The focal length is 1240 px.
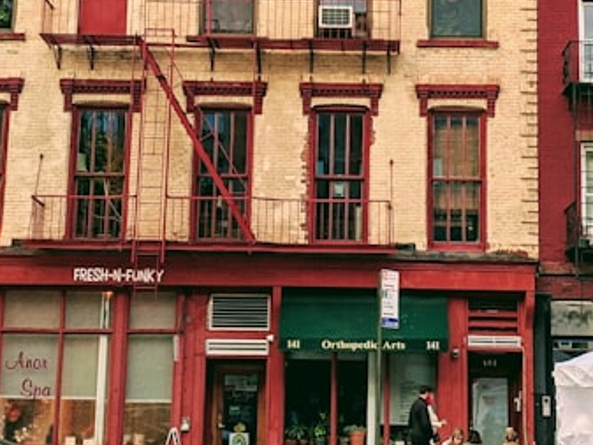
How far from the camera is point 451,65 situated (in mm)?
24043

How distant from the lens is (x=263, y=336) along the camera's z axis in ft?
77.0

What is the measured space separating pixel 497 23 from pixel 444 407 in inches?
295

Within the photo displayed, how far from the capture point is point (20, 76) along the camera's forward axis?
79.8 feet

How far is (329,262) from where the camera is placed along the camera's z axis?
23.2m

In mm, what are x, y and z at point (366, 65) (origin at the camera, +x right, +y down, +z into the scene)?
(1378, -3061, 24038)

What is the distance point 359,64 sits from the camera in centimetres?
2403

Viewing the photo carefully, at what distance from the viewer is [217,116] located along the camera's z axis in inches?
954

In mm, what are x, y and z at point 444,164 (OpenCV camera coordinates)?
(2873, -1130, 23919)

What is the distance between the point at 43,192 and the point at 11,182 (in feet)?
2.23

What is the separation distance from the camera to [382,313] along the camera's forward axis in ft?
56.9

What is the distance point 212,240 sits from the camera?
2334cm

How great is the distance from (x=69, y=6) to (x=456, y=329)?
32.2 feet

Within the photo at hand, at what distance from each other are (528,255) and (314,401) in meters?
4.88

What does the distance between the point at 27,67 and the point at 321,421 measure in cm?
889

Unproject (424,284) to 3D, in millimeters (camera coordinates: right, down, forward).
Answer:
(2407, 1144, 23172)

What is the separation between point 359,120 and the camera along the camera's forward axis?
2406cm

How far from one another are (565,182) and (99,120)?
9119 millimetres
